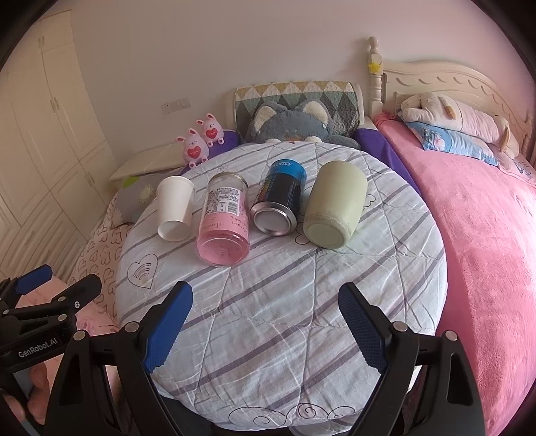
Q1. Which half of the photo, left or right, would you crop off to keep the white paper cup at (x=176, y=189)?
A1. Right

Q2. Someone sees this photo reflected in a mirror. Which half, right or left, should they look at to find the white paper cup?
A2. Right

Q3. If someone said the pale green tumbler is nearer the camera than the grey plush cat, would they be wrong or right?
A3. Right

